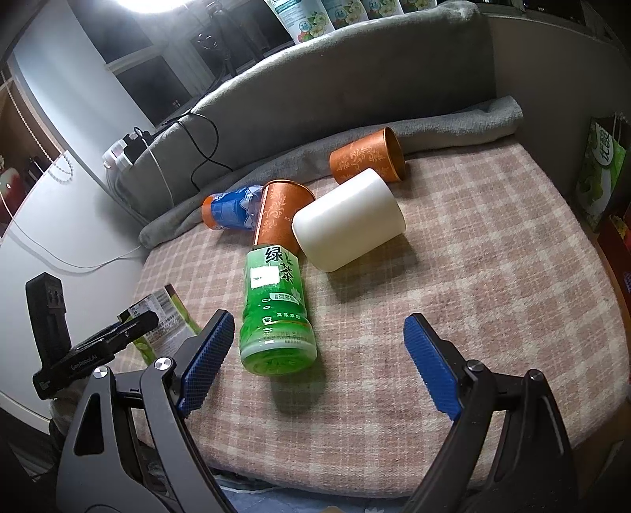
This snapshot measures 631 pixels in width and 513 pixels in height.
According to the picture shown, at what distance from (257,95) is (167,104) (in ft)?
2.692

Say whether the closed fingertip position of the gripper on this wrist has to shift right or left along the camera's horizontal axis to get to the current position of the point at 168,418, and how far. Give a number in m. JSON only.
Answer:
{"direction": "left", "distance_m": 0.042}

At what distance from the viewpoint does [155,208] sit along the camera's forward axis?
1.686 ft

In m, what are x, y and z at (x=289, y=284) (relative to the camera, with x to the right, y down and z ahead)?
(-0.025, 0.032, 0.218)

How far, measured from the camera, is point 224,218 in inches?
13.53

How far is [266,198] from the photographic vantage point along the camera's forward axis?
285 millimetres

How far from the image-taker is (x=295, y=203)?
28.1 cm

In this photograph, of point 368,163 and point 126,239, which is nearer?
point 368,163

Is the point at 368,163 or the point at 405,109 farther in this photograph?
the point at 405,109

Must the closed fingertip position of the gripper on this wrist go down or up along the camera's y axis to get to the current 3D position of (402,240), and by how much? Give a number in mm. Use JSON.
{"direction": "up", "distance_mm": 46}

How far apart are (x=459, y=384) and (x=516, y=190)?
0.260 meters

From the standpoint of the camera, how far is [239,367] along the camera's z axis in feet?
0.775

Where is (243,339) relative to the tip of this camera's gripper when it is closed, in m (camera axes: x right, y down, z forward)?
(-0.059, 0.036, 0.049)

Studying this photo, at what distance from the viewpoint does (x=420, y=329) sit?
0.097 m

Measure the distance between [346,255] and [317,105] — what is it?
23.8 centimetres

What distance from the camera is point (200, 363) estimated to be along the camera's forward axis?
0.077 metres

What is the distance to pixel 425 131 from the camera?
0.274 m

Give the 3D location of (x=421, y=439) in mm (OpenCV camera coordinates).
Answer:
(79, 144, 129)

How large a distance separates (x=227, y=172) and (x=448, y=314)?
423 millimetres

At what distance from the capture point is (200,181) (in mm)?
443

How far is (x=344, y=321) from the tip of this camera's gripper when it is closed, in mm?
100

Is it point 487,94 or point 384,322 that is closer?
point 384,322

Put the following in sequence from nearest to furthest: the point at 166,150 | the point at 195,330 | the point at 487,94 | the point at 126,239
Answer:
the point at 195,330 → the point at 487,94 → the point at 166,150 → the point at 126,239

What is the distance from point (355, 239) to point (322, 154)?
0.183 metres

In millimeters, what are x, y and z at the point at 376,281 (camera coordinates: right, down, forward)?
(58, 31, 232)

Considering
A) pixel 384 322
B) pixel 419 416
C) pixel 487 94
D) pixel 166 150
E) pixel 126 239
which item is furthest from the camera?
pixel 126 239

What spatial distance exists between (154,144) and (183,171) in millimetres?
90
